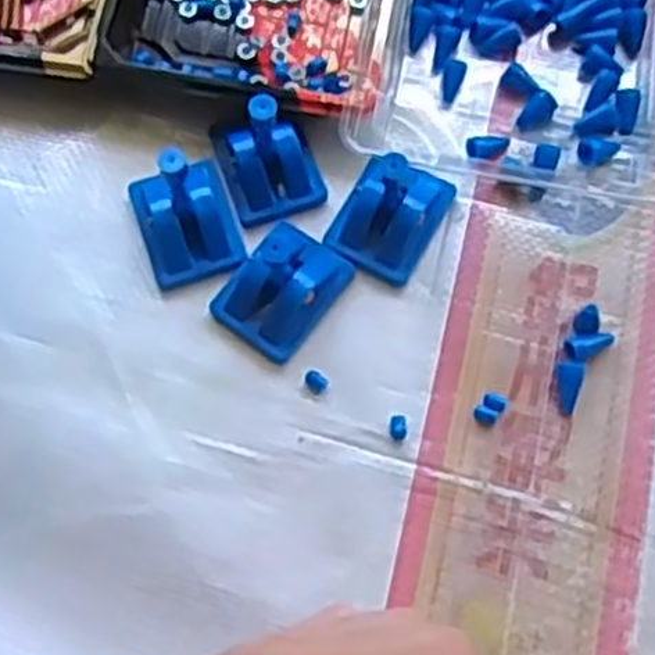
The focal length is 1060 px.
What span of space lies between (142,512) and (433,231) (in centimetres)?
14.4

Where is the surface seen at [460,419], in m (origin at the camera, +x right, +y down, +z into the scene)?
(0.044, 0.031, 0.364)

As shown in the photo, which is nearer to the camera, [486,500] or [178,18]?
[486,500]

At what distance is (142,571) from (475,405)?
0.402 ft

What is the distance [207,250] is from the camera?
37.9 cm

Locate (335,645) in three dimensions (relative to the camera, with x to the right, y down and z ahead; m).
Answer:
(0.002, 0.082, 0.282)

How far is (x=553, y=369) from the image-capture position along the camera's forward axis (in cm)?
36.8

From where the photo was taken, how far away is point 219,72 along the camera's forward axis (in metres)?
0.407

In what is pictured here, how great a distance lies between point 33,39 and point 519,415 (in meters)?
0.242

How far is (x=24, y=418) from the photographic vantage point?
14.29 inches

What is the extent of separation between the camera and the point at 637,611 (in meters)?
0.342

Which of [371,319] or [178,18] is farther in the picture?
[178,18]

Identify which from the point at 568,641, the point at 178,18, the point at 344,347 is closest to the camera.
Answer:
the point at 568,641

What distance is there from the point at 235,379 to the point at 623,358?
5.23 inches

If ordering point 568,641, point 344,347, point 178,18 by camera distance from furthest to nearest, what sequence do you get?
1. point 178,18
2. point 344,347
3. point 568,641

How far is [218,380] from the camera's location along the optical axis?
36.9 centimetres

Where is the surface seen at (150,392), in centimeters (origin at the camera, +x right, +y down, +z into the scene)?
(-6.1, 2.2, 36.7)

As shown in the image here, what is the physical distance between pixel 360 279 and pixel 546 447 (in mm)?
86

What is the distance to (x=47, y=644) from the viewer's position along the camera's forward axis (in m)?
0.338

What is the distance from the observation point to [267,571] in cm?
34.5

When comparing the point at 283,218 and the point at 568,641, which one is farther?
the point at 283,218

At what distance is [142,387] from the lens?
1.206 feet
